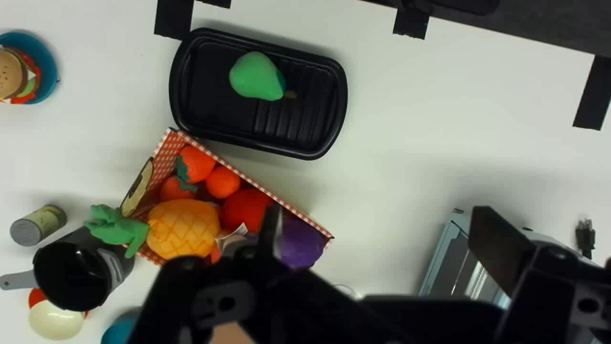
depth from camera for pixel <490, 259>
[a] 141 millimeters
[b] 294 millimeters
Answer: a
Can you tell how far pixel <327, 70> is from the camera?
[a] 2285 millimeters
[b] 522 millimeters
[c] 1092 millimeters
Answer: b
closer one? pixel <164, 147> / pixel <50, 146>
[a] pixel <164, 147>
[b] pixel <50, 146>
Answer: a
